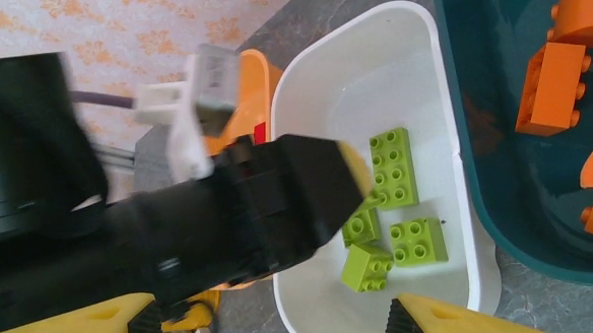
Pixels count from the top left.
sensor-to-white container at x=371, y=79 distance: 363 mm
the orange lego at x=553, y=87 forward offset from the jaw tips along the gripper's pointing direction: 151 mm
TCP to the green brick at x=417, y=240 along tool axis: 161 mm
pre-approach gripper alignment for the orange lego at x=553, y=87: 160 mm to the right, then 13 mm up
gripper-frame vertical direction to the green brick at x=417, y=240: Down
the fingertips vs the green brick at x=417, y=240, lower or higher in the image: Lower
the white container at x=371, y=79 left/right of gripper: Right
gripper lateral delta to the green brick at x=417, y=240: 103 mm to the right
